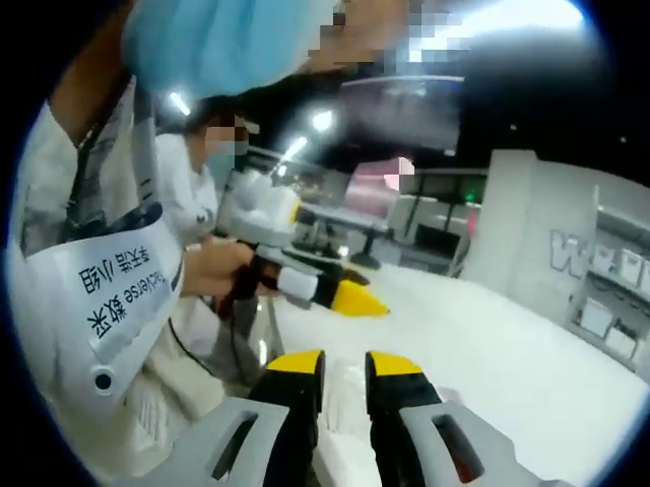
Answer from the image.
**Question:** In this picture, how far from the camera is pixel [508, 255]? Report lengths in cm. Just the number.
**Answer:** 211.8

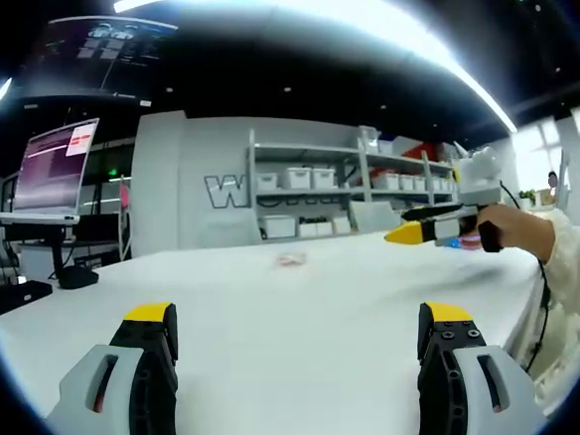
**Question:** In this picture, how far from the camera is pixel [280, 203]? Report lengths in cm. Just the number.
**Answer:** 311.3

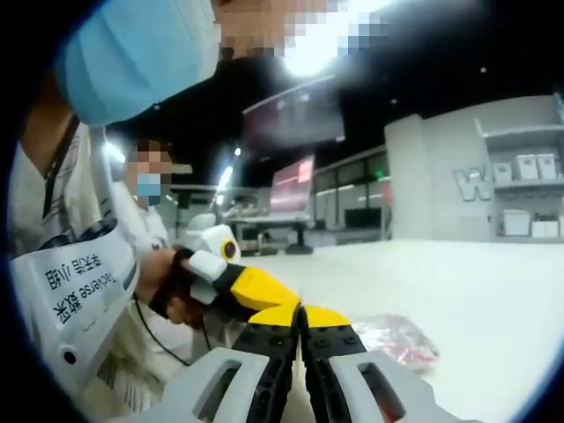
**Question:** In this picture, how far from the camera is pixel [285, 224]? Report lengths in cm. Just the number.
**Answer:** 69.6

